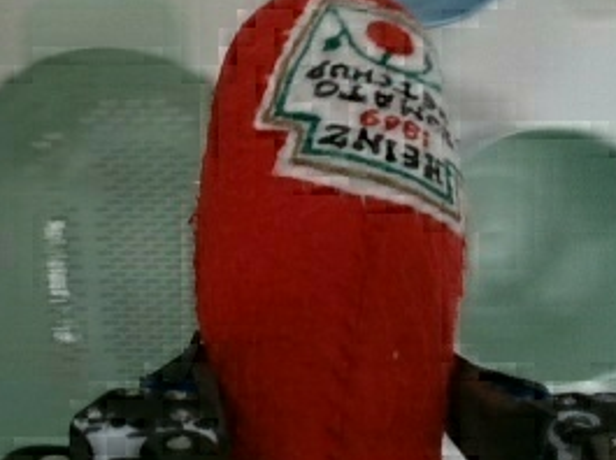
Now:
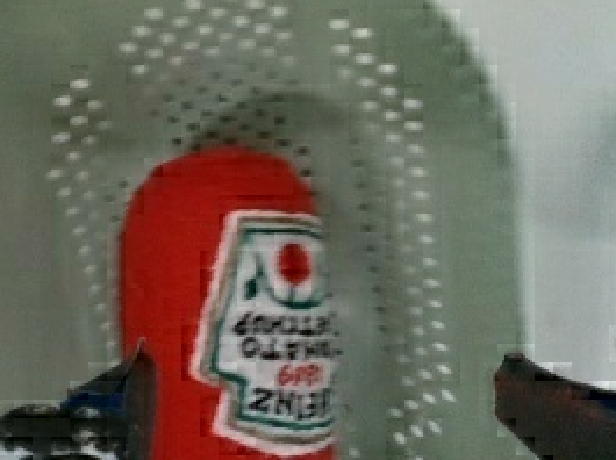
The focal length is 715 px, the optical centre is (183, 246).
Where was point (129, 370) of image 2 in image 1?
on the gripper
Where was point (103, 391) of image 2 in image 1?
on the gripper
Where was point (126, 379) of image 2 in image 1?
on the gripper
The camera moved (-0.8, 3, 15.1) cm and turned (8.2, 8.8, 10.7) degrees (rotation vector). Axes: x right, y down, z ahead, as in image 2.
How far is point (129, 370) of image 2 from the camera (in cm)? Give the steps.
Same point in image 1: it moves with the camera, so can't triangulate
Depth: about 14.3 cm
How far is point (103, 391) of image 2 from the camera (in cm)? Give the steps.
Same point in image 1: it moves with the camera, so can't triangulate
Depth: about 13.3 cm
